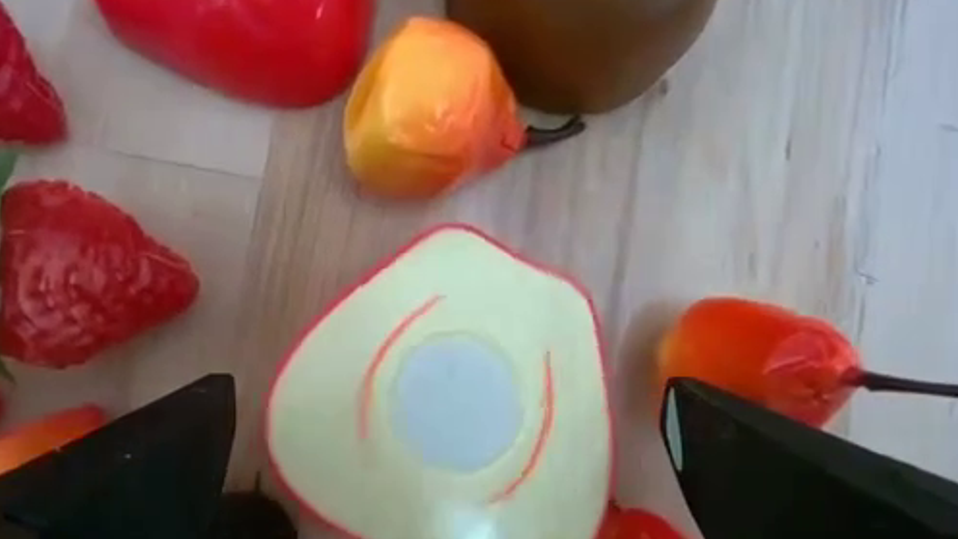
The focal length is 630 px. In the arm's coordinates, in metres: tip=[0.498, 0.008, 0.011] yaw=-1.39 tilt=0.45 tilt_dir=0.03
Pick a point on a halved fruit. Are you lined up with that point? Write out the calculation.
Halved fruit: at (439, 418)
Where the gripper would land: (453, 399)
Offset right in the picture ≈ -0.003 m
Offset up in the picture ≈ -0.002 m
Picture right, in the arm's axes = (cos(yaw), sin(yaw)) = (cos(-1.39), sin(-1.39)) = (0.180, -0.984)
Picture up, in the arm's axes = (-sin(yaw), cos(yaw)) = (0.984, 0.180)
Move = offset right × picture right + offset up × picture up = -0.003 × (0.180, -0.984) + (-0.002) × (0.984, 0.180) = (-0.003, 0.003) m
New position = tip + move = (0.498, 0.008) + (-0.003, 0.003) = (0.495, 0.011) m
Distance to move = √((-0.003)² + 0.003²) = 0.004 m
Lined up (within 0.02 m)? 0.004 < 0.02, so yes
